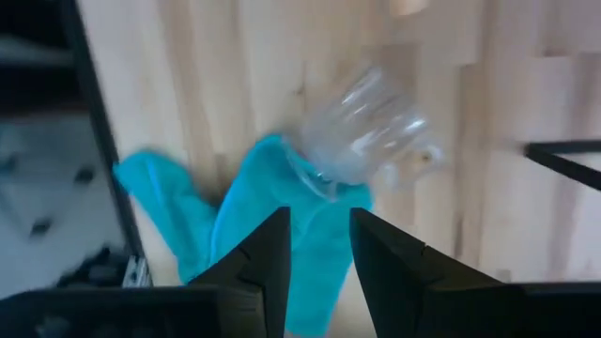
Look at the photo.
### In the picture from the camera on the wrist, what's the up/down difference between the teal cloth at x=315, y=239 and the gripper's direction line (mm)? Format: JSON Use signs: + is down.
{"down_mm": 109}

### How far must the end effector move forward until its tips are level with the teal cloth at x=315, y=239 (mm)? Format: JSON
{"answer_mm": 151}

